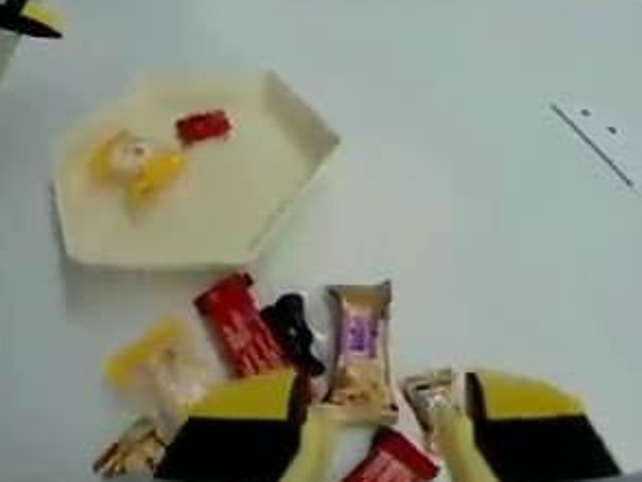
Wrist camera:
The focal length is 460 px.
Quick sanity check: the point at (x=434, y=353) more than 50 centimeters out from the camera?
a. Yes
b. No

b. No

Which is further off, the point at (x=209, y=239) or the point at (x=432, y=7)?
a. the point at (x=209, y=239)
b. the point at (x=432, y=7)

b. the point at (x=432, y=7)

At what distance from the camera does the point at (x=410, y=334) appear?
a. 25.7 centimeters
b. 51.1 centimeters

a. 25.7 centimeters

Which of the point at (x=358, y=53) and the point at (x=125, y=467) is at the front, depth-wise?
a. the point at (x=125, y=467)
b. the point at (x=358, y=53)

a. the point at (x=125, y=467)

